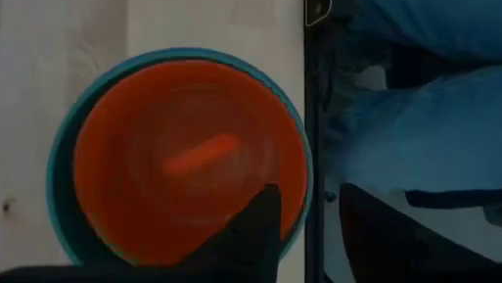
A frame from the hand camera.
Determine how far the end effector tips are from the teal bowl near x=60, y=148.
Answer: about 0.144 m
